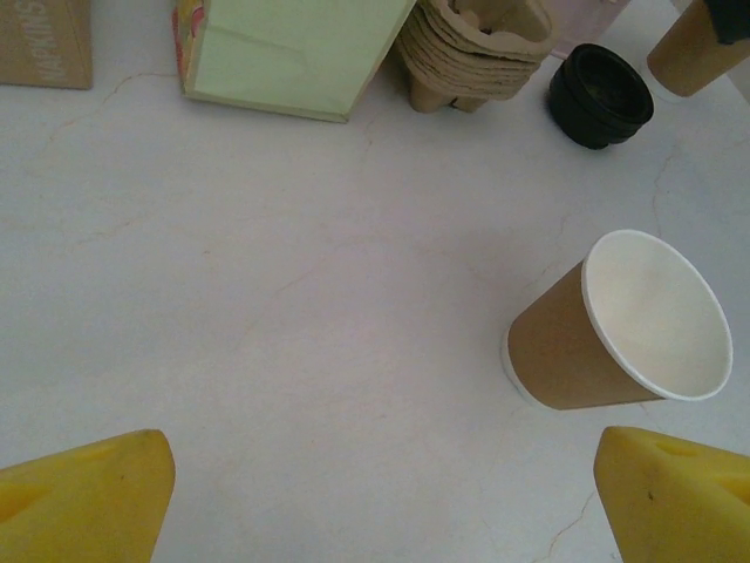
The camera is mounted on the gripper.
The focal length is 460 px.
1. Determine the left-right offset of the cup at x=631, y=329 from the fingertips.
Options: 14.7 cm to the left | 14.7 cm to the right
14.7 cm to the right
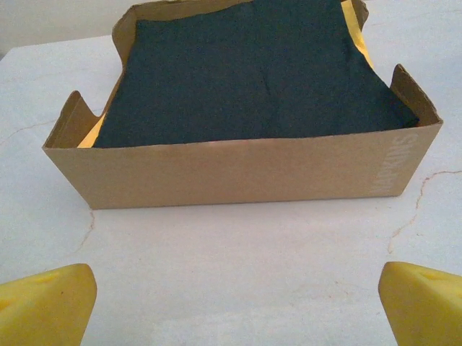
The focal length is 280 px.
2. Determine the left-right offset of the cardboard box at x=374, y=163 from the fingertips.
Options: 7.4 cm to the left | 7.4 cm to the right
7.4 cm to the right
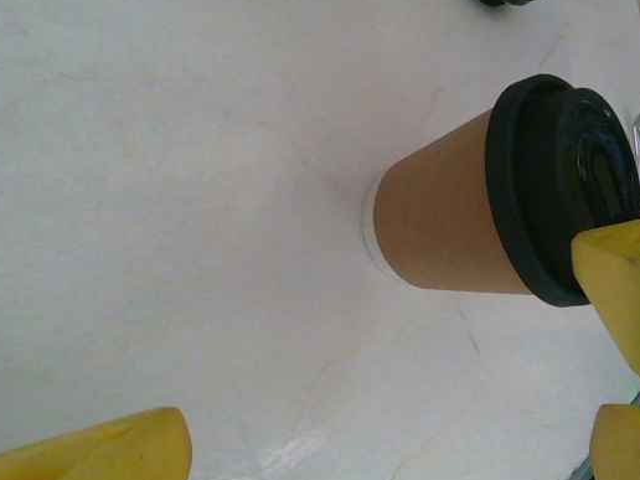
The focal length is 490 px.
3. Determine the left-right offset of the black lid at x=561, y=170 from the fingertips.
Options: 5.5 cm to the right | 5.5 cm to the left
5.5 cm to the right
